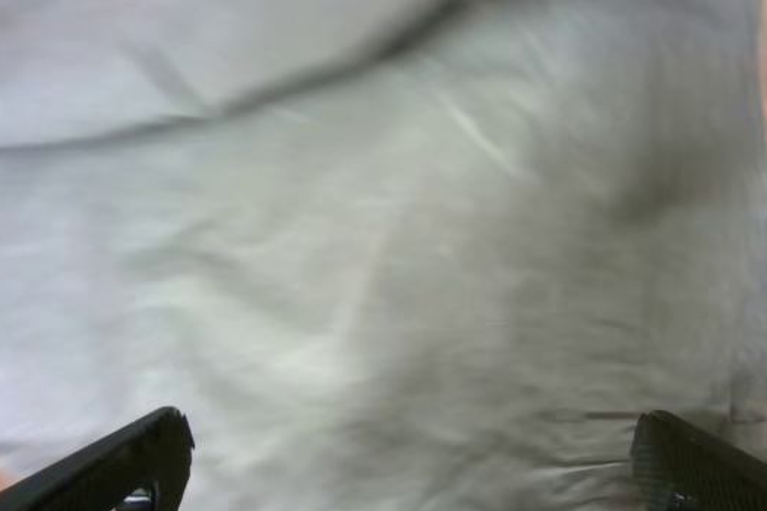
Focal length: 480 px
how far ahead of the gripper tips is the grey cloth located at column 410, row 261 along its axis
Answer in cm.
10.0
